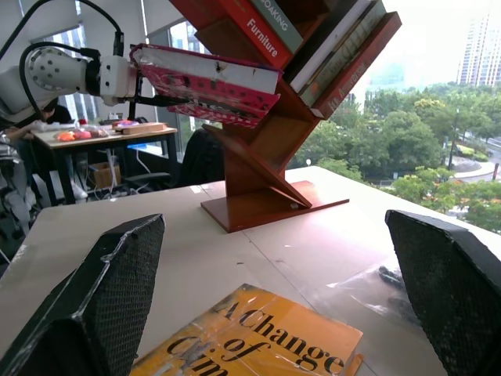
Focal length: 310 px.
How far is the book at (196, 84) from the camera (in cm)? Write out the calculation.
Actual size: about 16.8 cm
Edges: (142, 74), (277, 100)
Apparent size = sqrt((277 - 142)^2 + (100 - 74)^2) = 137 px
Distance from the camera = focal length * actual size / apparent size = 310 * 16.8 / 137 = 38.0 cm
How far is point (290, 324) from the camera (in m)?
0.32
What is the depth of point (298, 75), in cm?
52.6
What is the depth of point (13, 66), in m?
0.41
